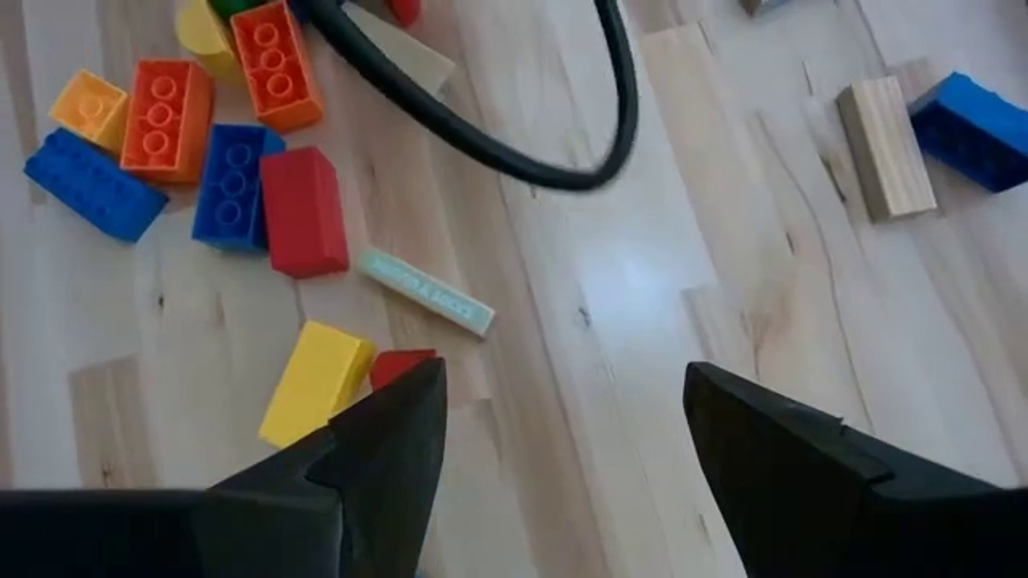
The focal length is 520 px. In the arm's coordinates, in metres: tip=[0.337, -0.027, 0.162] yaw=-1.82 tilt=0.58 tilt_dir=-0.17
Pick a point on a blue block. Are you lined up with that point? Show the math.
Blue block: pixel (972, 130)
Where the gripper would land: (557, 398)
Error right in the image ≈ 0.206 m
Error up in the image ≈ 0.130 m
Image right, in the arm's axes = (cos(yaw), sin(yaw)) = (cos(-1.82), sin(-1.82)) = (-0.247, -0.969)
Image up, in the arm's axes = (-sin(yaw), cos(yaw)) = (0.969, -0.247)
Move = error right × image right + error up × image up = 0.206 × (-0.247, -0.969) + 0.130 × (0.969, -0.247) = (0.075, -0.232) m
Target = tip + move = (0.337, -0.027) + (0.075, -0.232) = (0.412, -0.259) m
Length of the move = √(0.075² + (-0.232)²) = 0.244 m
Lined up (within 0.02 m)? 0.244 ≥ 0.02, so no
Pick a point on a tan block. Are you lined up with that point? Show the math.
Tan block: pixel (884, 145)
Where the gripper would land: (557, 398)
Error right in the image ≈ 0.171 m
Error up in the image ≈ 0.130 m
Image right, in the arm's axes = (cos(yaw), sin(yaw)) = (cos(-1.82), sin(-1.82)) = (-0.247, -0.969)
Image up, in the arm's axes = (-sin(yaw), cos(yaw)) = (0.969, -0.247)
Move = error right × image right + error up × image up = 0.171 × (-0.247, -0.969) + 0.130 × (0.969, -0.247) = (0.084, -0.198) m
Target = tip + move = (0.337, -0.027) + (0.084, -0.198) = (0.421, -0.225) m
Length of the move = √(0.084² + (-0.198)²) = 0.215 m
Lined up (within 0.02 m)? 0.215 ≥ 0.02, so no
